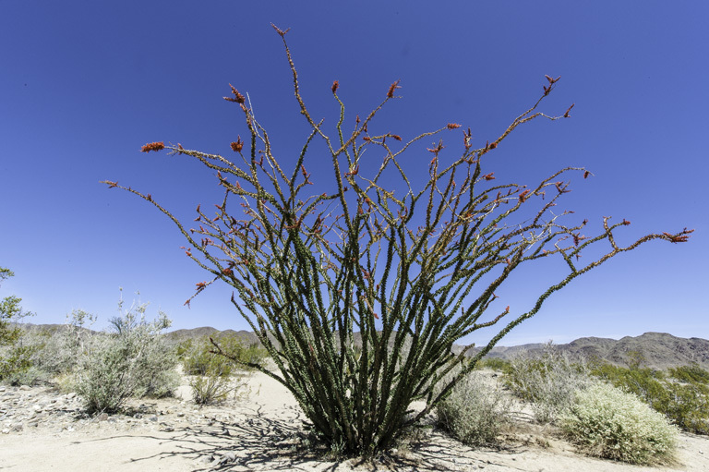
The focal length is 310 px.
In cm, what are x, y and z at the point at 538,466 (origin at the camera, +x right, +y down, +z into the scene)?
(247, 309, 414)

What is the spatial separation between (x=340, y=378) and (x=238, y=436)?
2.18 m

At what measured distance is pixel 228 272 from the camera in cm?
316

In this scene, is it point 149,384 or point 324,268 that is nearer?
point 324,268

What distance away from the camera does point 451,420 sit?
600 cm

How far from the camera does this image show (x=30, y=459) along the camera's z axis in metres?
3.37

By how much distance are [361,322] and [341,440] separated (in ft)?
4.70

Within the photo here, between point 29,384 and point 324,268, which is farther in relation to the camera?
point 29,384

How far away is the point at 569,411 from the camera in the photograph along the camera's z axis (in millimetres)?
5828

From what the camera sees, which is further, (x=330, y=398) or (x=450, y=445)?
(x=450, y=445)

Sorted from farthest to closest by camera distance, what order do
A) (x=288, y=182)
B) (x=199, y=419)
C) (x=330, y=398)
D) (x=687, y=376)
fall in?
(x=687, y=376)
(x=199, y=419)
(x=330, y=398)
(x=288, y=182)

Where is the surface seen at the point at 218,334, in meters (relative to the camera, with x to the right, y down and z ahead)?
(-7.89, 5.73, 17.89)

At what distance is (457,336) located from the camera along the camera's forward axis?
12.2 ft

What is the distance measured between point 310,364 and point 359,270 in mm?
1236

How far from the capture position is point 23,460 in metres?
3.34

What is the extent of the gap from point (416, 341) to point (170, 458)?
3036mm

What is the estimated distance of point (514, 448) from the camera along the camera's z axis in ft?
16.1

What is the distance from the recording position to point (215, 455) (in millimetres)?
3600

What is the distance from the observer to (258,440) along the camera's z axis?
4.44 m

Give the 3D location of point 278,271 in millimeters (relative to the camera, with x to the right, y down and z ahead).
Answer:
(-976, 450, 3955)

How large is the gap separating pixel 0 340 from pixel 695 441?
15.2 meters

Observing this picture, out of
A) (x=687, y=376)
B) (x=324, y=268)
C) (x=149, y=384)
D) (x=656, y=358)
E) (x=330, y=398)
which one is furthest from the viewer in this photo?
(x=656, y=358)

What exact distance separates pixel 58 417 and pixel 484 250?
740 centimetres
